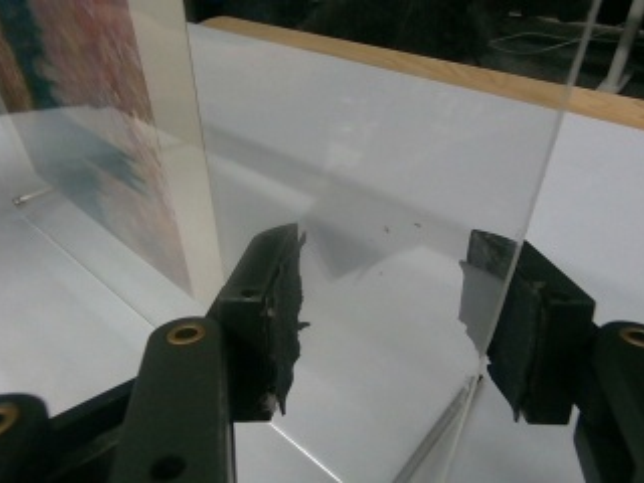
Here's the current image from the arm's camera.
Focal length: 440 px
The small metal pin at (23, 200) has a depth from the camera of 337 mm.
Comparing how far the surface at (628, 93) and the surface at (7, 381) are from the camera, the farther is the surface at (628, 93).
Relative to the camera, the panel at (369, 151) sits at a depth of 83 mm.
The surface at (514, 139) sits 68 mm from the camera.
